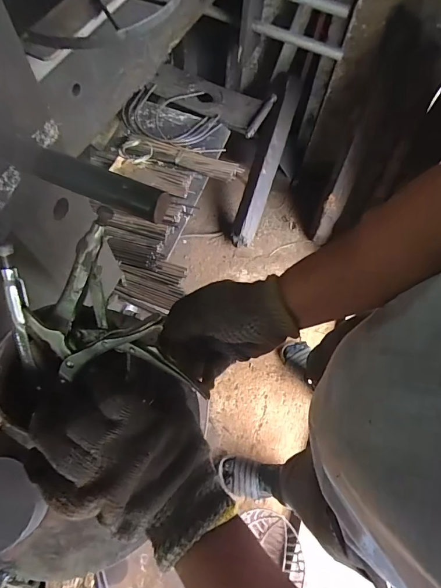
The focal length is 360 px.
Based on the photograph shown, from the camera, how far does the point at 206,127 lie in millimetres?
1112

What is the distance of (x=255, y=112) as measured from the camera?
1.154 metres

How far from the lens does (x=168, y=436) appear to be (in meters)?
0.287

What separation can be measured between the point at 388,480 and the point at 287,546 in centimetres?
99.5

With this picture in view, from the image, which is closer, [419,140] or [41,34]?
[41,34]

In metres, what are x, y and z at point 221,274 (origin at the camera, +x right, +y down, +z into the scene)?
(0.006, -0.074, 1.374)

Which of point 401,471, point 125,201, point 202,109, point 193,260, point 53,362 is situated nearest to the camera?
point 401,471

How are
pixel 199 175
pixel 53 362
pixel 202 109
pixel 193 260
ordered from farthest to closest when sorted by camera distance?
pixel 193 260 > pixel 202 109 > pixel 199 175 > pixel 53 362

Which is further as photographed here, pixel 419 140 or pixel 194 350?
pixel 419 140

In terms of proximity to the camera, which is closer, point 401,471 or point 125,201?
point 401,471

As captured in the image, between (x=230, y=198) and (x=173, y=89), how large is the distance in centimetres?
44.9

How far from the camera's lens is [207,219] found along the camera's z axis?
1410mm

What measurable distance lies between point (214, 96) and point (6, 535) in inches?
47.48

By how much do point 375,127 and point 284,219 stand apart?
456 mm

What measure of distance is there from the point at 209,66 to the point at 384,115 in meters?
0.581

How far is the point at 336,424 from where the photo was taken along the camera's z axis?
0.297m

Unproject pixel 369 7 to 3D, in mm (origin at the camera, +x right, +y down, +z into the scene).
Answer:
(393, -754, 952)

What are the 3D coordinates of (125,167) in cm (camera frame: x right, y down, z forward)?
(-25.6, -34.0, 97.4)

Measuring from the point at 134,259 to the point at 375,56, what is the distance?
926 millimetres

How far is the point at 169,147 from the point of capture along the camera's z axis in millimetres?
1055

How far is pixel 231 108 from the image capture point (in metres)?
1.141

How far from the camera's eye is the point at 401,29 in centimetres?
98.4

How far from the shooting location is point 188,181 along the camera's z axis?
3.300 feet
